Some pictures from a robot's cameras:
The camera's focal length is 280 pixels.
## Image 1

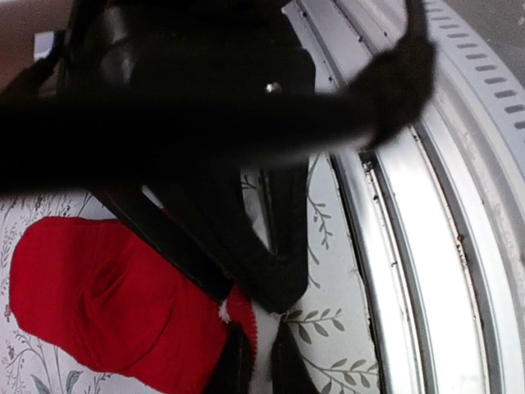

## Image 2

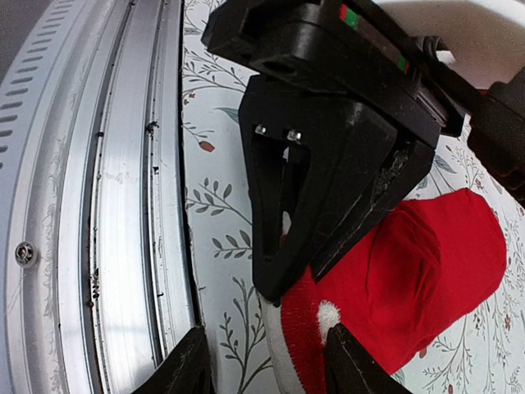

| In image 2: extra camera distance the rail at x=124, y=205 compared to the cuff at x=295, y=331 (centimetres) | 2.8 |
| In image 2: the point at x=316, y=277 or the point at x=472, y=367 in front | point at x=316, y=277 |
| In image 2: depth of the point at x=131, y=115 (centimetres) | 14.1 |
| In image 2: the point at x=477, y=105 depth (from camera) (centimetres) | 4.3 |
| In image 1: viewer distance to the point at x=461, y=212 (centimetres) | 9.8 |
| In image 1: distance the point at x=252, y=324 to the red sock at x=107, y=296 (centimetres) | 8.6 |
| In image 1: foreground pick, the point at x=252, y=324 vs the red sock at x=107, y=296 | point at x=252, y=324 |
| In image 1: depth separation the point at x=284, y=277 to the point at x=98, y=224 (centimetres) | 6.8 |
